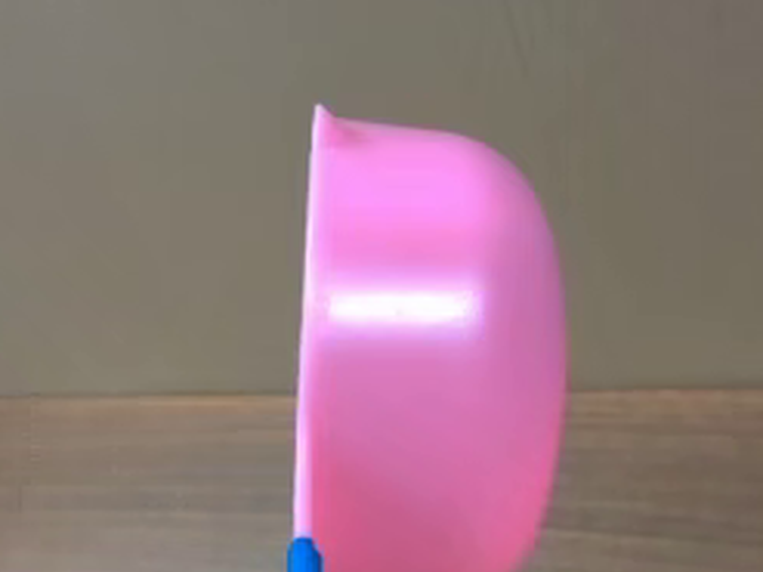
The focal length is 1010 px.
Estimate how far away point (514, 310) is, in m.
0.117
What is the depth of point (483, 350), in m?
0.116
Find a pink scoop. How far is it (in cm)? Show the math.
Position in the image: (430, 394)
Endpoints: (300, 361), (562, 373)
Apparent size = √((562 − 300)² + (373 − 361)²) = 262 px
True size ≈ 3.1 cm
Distance = focal length × true size / apparent size = 1010 × 3.1 / 262 = 12.0 cm
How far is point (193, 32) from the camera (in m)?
0.482
